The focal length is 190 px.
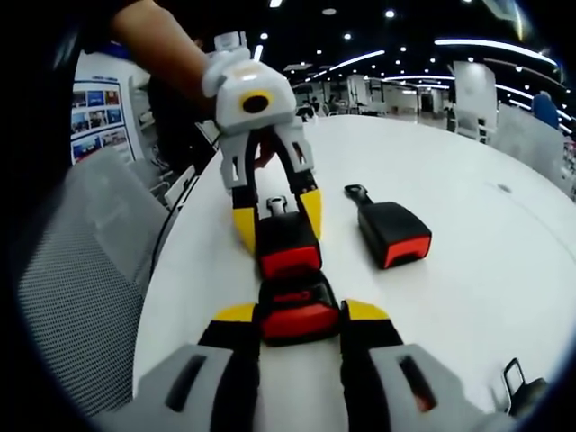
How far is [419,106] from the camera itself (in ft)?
13.457

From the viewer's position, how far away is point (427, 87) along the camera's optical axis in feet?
11.829

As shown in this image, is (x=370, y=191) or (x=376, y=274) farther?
(x=370, y=191)

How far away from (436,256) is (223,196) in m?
0.329

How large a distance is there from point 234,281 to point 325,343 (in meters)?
0.096

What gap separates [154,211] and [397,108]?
21.625 ft

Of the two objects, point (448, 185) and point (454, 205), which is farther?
point (448, 185)

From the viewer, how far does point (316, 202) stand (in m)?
0.178

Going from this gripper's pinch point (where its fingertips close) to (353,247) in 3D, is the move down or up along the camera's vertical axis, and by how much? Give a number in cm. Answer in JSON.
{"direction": "up", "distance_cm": 3.7}

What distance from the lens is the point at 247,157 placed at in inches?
7.07

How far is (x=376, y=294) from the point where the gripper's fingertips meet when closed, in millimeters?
58

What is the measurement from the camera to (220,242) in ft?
0.697

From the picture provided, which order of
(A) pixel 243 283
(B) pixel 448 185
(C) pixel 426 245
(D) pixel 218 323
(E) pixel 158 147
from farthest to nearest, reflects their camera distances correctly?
(E) pixel 158 147 → (B) pixel 448 185 → (A) pixel 243 283 → (C) pixel 426 245 → (D) pixel 218 323

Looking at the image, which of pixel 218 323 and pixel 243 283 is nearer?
pixel 218 323

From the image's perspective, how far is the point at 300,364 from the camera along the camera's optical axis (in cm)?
9.3

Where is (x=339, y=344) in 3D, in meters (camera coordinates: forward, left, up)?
(0.101, -0.029, -0.079)

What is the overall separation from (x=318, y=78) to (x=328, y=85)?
42.3 cm

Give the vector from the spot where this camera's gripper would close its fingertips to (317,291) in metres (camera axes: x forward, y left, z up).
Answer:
(-0.013, -0.010, 0.018)

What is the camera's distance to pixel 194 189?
400 mm

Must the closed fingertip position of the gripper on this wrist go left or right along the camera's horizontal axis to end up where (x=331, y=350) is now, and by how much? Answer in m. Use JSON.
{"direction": "right", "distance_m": 0.019}

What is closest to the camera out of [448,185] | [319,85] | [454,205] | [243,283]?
[243,283]

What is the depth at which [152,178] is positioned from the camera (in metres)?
1.622

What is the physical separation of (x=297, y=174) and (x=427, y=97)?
6530 mm

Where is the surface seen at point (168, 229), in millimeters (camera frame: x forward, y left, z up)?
(274, 215, -13)

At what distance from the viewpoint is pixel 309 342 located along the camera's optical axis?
10.6 cm

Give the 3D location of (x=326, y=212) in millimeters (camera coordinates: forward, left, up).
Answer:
(228, -38, 10)

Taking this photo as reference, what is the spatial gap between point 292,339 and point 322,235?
0.379 feet
